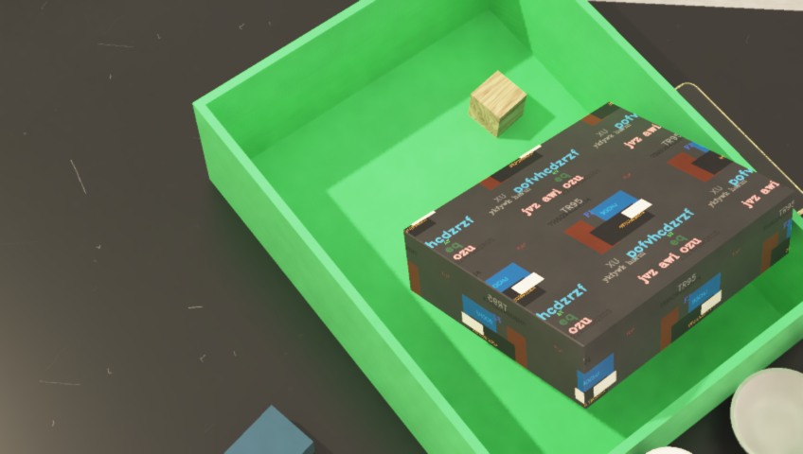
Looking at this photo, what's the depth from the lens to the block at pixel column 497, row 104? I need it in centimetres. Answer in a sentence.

In camera coordinates, the block at pixel column 497, row 104 has a depth of 111.8 centimetres.

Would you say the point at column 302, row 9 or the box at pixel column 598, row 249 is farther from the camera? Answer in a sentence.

Between the point at column 302, row 9 and the box at pixel column 598, row 249, the one lying at greater depth is the point at column 302, row 9.

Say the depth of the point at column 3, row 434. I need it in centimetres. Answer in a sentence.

The camera is separated from the point at column 3, row 434 by 102.2 centimetres.

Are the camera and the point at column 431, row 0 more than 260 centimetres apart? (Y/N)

N

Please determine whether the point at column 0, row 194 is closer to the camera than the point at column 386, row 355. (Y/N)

N

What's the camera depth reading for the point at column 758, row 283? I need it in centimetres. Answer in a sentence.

The point at column 758, row 283 appears at a camera distance of 107.5 centimetres.

